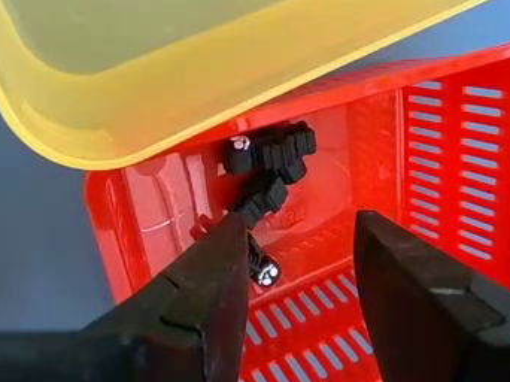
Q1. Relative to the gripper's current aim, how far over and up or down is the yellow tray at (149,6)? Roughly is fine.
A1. 45 mm left; 47 mm up

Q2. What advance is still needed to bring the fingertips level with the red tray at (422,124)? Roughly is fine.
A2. about 103 mm

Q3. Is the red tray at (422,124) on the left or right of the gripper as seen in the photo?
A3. right

